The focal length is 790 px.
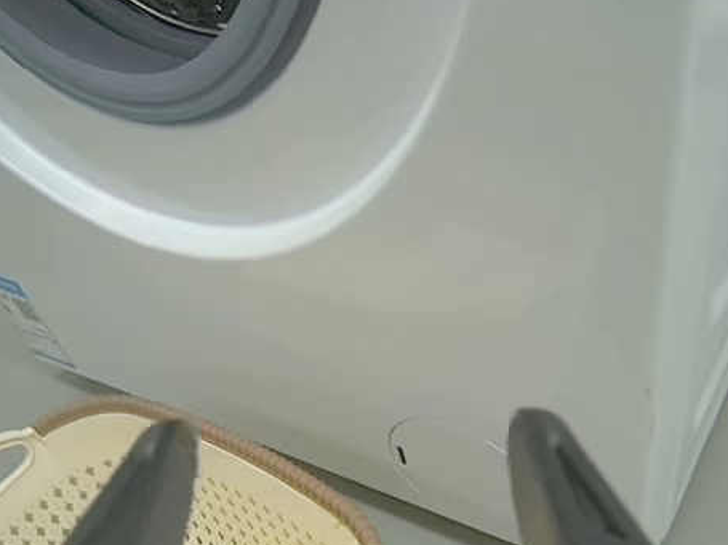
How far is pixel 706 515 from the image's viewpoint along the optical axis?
1.719ft

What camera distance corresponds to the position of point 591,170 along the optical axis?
0.295 meters

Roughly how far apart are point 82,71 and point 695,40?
33.9 centimetres

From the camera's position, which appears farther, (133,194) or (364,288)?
(133,194)

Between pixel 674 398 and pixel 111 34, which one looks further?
pixel 111 34

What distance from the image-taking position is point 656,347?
333 mm

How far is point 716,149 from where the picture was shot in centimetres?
31.6

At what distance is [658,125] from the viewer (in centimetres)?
27.0

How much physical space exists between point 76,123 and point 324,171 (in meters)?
0.192

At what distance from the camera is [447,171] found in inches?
13.06

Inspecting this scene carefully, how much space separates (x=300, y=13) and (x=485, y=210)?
11.6 centimetres

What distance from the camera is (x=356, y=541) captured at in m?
0.406

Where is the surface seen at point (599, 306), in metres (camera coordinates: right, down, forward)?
(0.098, 0.014, 0.332)

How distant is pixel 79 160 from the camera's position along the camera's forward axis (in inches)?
20.59

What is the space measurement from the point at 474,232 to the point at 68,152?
307 millimetres

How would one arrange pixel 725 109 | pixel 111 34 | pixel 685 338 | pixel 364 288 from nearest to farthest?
pixel 725 109
pixel 685 338
pixel 364 288
pixel 111 34

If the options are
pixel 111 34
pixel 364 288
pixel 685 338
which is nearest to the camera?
pixel 685 338

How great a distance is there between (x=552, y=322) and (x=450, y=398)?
10.2cm

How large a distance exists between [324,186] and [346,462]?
0.234 meters

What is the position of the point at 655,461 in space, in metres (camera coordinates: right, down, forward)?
(0.142, 0.093, 0.385)

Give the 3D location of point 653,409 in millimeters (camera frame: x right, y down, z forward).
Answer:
(131, 63, 358)

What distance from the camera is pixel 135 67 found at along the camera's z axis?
1.467 ft

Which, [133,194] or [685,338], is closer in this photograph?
[685,338]
